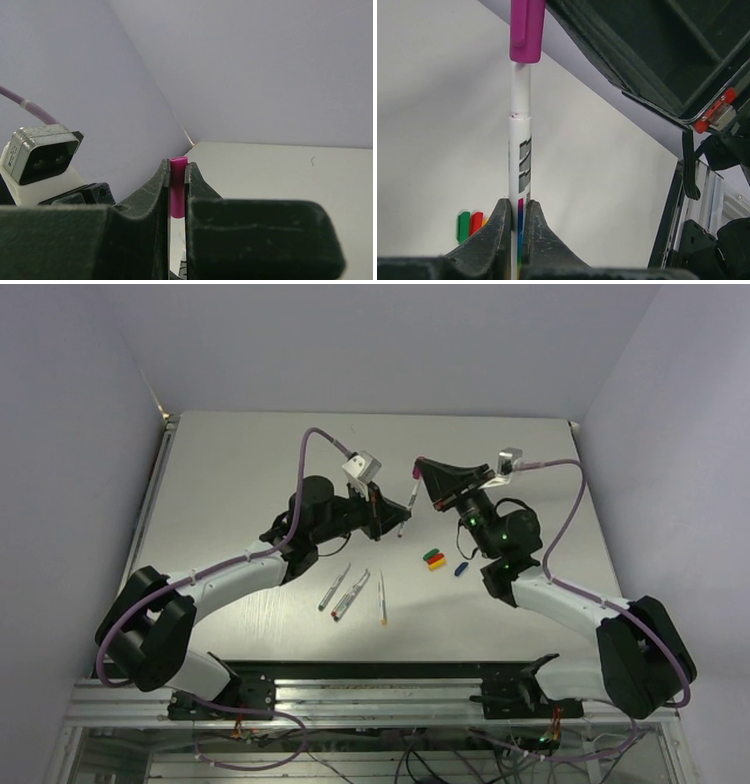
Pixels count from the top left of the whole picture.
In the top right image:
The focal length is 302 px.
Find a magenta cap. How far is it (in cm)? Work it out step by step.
Position in the image: (527, 21)
Edge pixels: (510, 24), (543, 25)
Apparent size = sqrt((543 - 510)^2 + (25 - 24)^2) = 33 px
True size ≈ 1.1 cm
Distance = focal length * true size / apparent size = 302 * 1.1 / 33 = 10.1 cm
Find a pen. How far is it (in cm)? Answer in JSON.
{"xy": [519, 151], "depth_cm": 13.2}
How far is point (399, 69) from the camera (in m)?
0.456
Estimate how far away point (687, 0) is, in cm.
10.6
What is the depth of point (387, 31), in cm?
48.9
